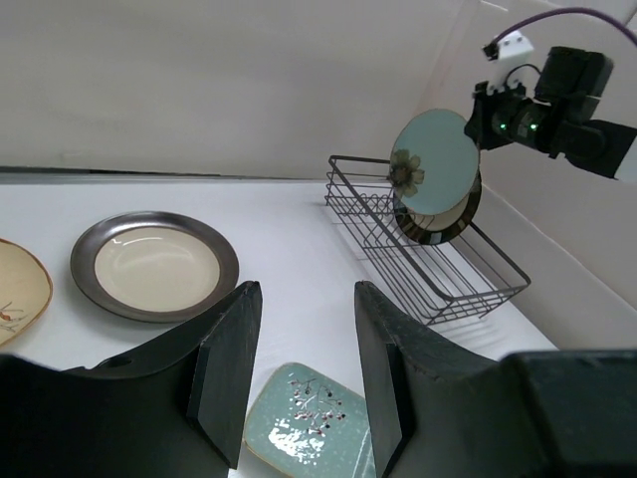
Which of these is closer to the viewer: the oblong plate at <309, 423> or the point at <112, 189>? oblong plate at <309, 423>
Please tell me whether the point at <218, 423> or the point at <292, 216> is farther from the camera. point at <292, 216>
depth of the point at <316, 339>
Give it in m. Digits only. 0.575
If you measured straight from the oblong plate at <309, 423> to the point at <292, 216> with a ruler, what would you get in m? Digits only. 0.434
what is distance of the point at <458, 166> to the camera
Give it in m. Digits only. 0.700
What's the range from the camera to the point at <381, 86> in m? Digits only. 0.916
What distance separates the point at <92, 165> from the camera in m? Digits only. 0.692
